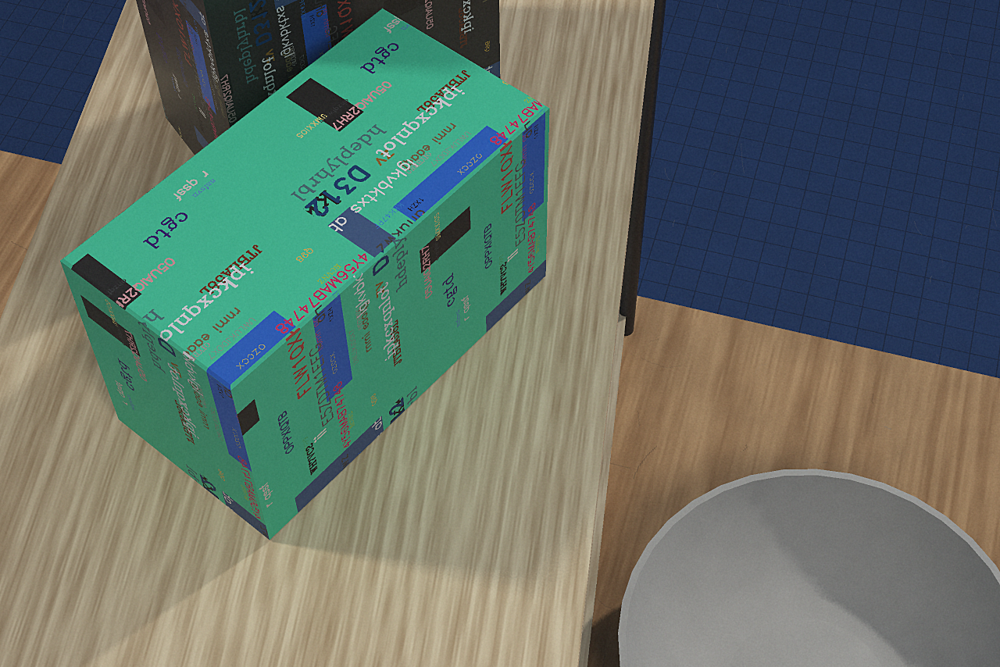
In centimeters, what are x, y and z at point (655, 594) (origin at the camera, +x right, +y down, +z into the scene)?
(6.3, 10.6, 65.3)

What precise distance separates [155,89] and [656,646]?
0.294 meters

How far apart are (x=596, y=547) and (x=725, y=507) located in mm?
58

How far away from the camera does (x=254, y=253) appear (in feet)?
1.343

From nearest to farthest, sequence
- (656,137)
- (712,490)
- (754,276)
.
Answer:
1. (712,490)
2. (754,276)
3. (656,137)

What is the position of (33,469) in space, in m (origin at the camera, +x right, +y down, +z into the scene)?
(-0.134, 0.039, 0.461)

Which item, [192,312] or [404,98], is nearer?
[192,312]

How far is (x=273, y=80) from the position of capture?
471 millimetres

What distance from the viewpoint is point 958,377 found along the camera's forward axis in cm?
75.3

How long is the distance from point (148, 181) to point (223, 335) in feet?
0.485

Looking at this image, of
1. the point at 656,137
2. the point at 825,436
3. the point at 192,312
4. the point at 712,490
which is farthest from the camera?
the point at 656,137

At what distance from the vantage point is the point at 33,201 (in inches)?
32.38

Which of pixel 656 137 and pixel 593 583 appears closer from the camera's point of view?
pixel 593 583

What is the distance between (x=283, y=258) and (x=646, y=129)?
0.278m

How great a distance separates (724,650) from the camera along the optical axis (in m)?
0.668

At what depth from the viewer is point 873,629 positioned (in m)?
0.672

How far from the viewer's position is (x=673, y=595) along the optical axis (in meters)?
0.661

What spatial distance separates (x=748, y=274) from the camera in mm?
1820

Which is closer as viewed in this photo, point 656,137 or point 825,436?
point 825,436

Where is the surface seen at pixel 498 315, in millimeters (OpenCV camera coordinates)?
(0, -5, 488)

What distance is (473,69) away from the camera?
0.447m

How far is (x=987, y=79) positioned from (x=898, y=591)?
1.461m
